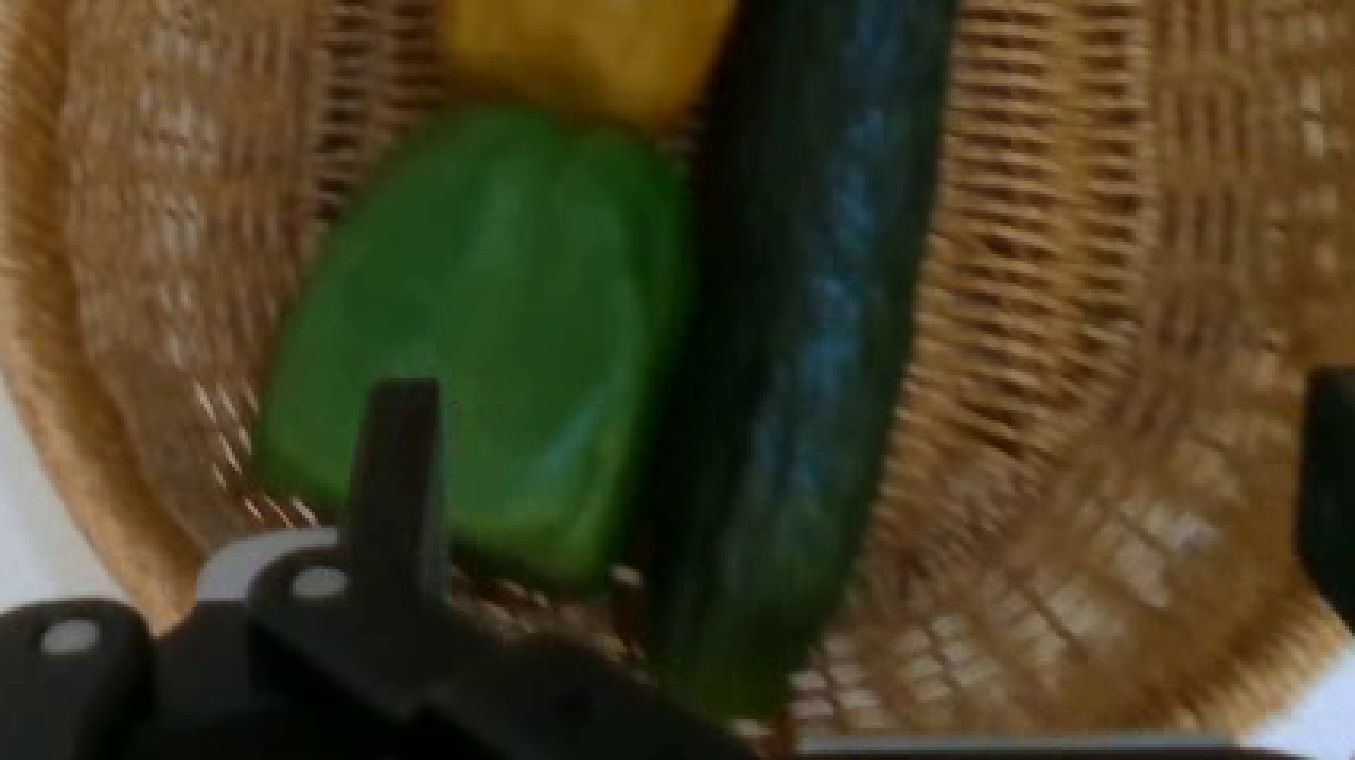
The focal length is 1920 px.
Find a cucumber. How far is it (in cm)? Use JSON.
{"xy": [825, 147], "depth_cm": 34.8}
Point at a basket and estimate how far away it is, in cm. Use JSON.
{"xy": [1235, 144], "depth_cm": 37.5}
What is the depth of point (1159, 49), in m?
0.389
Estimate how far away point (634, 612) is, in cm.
35.7
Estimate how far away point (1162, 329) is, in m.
0.369
